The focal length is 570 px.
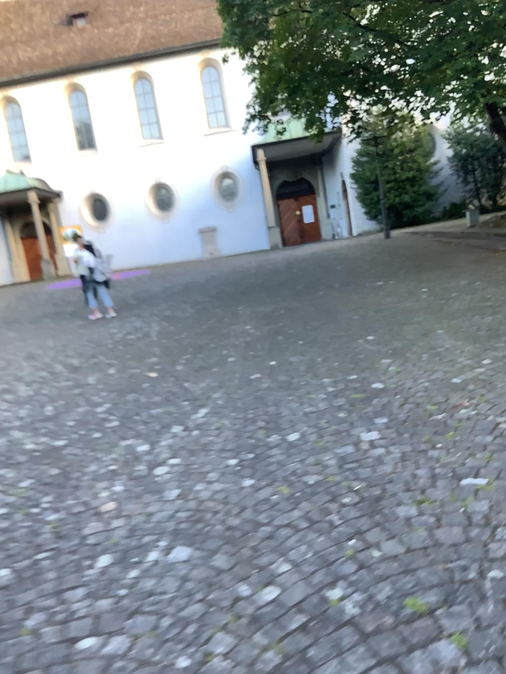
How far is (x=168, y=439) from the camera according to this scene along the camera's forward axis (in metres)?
3.81

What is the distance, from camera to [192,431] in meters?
3.89

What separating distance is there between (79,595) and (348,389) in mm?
2485

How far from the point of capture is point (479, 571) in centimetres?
202

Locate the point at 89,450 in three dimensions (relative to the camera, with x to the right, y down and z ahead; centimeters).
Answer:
(-110, 82, 385)

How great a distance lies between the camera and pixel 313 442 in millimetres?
3383

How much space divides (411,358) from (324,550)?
270cm

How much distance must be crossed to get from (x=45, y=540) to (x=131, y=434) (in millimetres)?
1300

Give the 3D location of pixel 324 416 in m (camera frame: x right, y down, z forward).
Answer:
(0.48, 0.58, 3.78)

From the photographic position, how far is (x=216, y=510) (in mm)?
2770

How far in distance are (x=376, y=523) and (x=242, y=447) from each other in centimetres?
122

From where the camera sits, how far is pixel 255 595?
2.10 m

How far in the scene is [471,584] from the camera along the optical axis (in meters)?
1.96

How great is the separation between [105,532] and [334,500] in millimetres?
1113

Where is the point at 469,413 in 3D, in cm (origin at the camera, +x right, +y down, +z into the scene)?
(129, 50, 337)

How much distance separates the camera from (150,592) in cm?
222

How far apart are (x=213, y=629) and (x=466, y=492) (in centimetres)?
127

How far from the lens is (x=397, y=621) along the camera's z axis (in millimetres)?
1849
